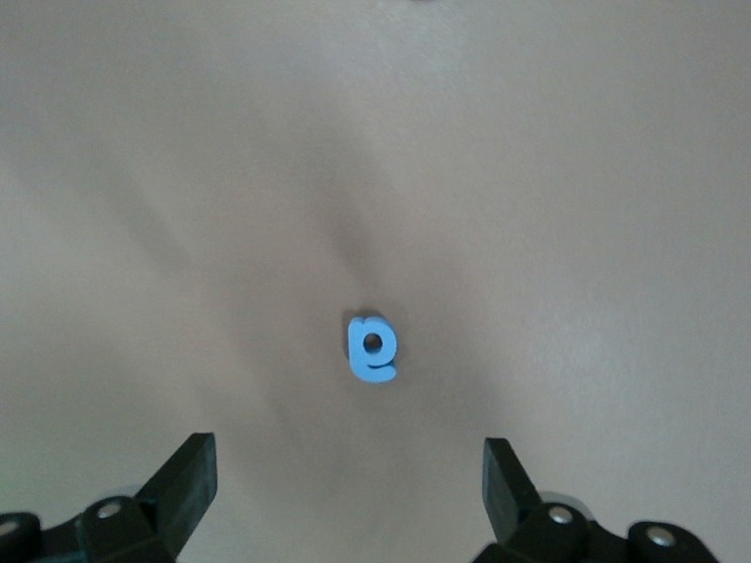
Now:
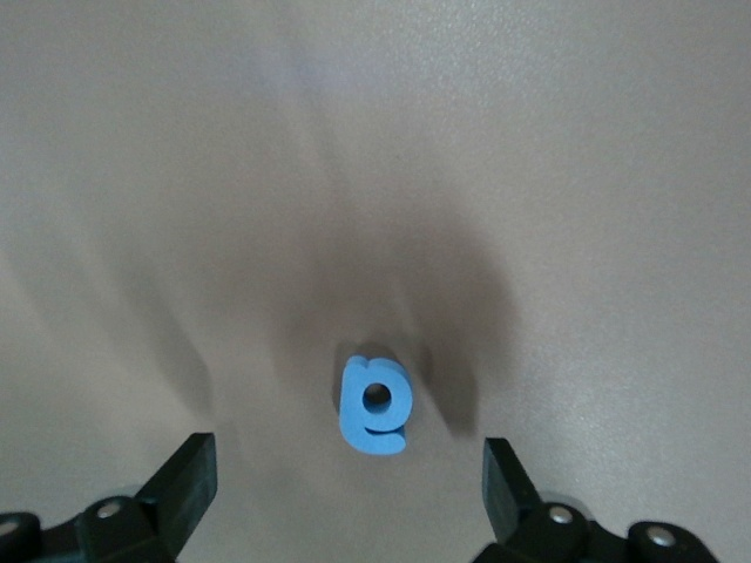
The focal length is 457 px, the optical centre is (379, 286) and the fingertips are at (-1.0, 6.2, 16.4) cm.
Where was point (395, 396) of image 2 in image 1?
[385, 340]
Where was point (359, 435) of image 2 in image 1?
[364, 370]
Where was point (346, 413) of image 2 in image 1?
[354, 356]
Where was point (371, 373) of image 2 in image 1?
[367, 326]
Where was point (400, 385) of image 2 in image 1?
[387, 332]
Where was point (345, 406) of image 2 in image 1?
[352, 351]
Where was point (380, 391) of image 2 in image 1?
[375, 339]
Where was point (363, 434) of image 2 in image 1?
[366, 369]
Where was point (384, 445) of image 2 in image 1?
[381, 375]
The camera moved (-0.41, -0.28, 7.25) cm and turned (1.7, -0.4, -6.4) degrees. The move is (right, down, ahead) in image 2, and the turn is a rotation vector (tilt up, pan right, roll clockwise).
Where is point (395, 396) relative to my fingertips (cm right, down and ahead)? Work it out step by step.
Match in image 1: (385, 340)
Lens distortion: small
With the camera's turn undone = (385, 340) rotated by (-1.7, 0.4, 6.4) degrees = (381, 354)
Shift in y = 354 - 396 = -42 px
Pixels from centre = 354 - 286 = 68 px
Depth = (focal length · move down - pixels from centre · move ahead) / shift = (457 · (-0.28) - 68 · 7.25) / (-42) = (-127.96 - 493) / (-42) = -620.96 / (-42) = 14.8 cm
Right of the camera = (x - centre x) · depth / focal length = (395 - 379) · 14.8 / 457 = 0.5 cm
Down from the camera = (y - centre y) · depth / focal length = (396 - 286) · 14.8 / 457 = 3.6 cm
Offset = (right, down, depth) - fingertips = (0.5, 3.6, 14.8) - (-1.0, 6.2, 16.4) = (1.5, -2.6, -1.6) cm
Between the fingers? no
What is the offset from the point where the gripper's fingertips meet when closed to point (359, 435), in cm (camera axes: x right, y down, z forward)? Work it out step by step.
Match in image 1: (364, 370)
Lens distortion: small
With the camera's turn undone = (364, 370) rotated by (-1.7, 0.4, 6.4) degrees = (357, 382)
Shift in y = 382 - 435 = -53 px
Pixels from centre = 382 - 286 = 96 px
Depth = (focal length · move down - pixels from centre · move ahead) / shift = (457 · (-0.28) - 96 · 7.25) / (-53) = (-127.96 - 696) / (-53) = -823.96 / (-53) = 15.5 cm
Right of the camera = (x - centre x) · depth / focal length = (359 - 379) · 15.5 / 457 = -0.7 cm
Down from the camera = (y - centre y) · depth / focal length = (435 - 286) · 15.5 / 457 = 5.1 cm
Offset = (right, down, depth) - fingertips = (-0.7, 5.1, 15.5) - (-1.0, 6.2, 16.4) = (0.3, -1.1, -0.9) cm
Between the fingers? maybe
